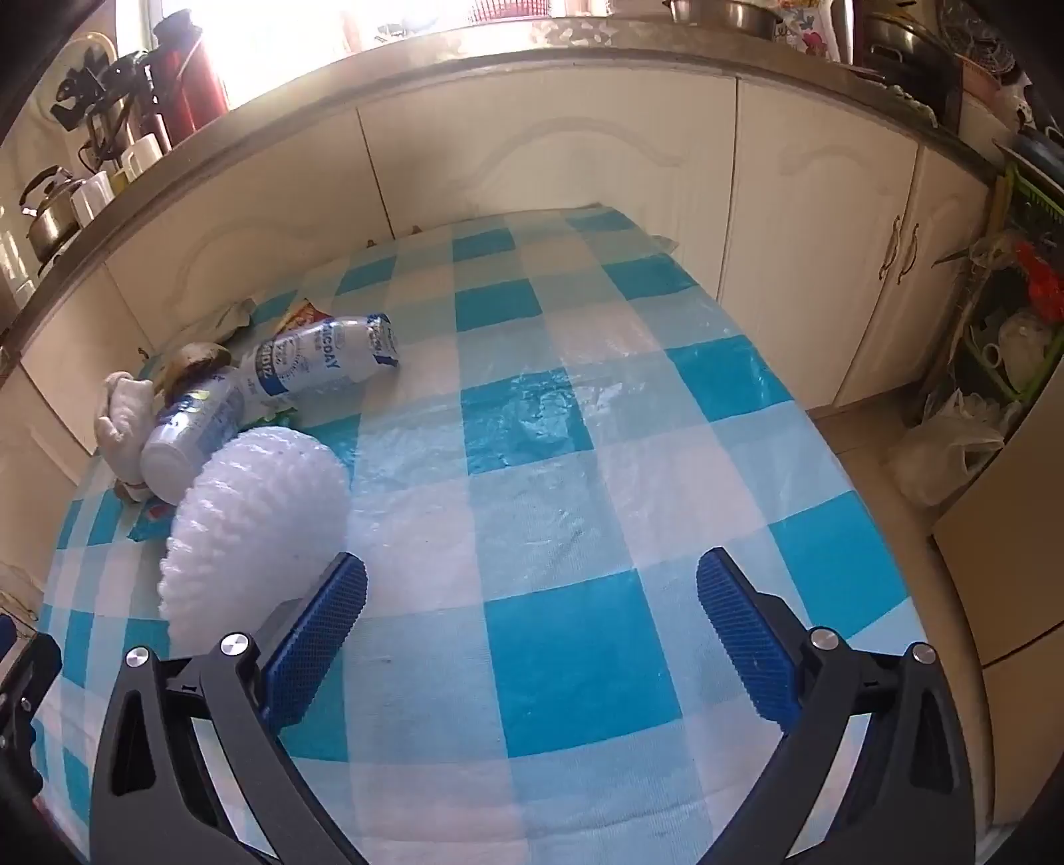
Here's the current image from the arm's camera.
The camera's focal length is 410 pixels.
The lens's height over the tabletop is 5.2 inches.
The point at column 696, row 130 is 3.5 inches above the tabletop.
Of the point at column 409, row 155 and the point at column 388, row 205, the point at column 409, row 155 is higher.
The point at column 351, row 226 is 1.3 inches above the tabletop.
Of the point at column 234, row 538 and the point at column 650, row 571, the point at column 650, row 571 is lower.
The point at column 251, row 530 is 1.8 inches above the tabletop.
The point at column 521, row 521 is 0.0 inches above the tabletop.
